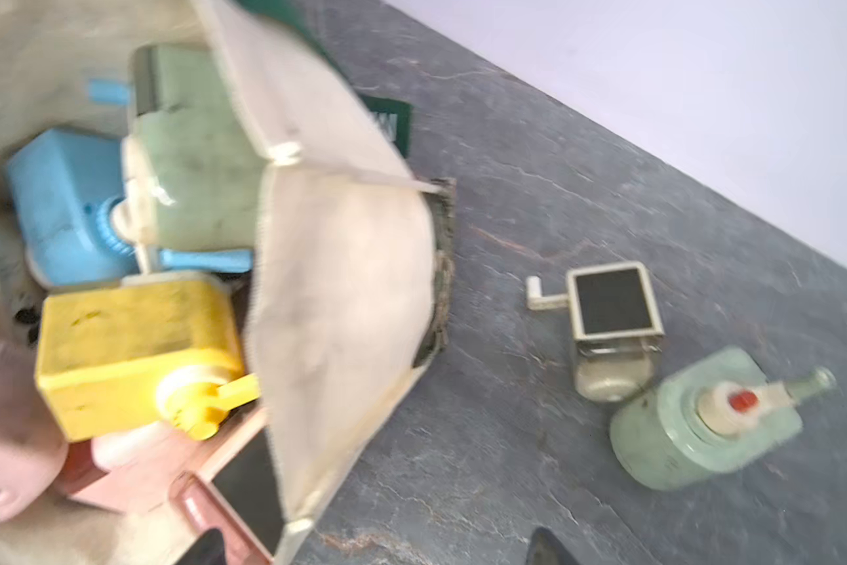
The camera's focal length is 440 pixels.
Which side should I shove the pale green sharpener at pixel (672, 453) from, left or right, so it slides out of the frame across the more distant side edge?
right

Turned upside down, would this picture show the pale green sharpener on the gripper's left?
yes

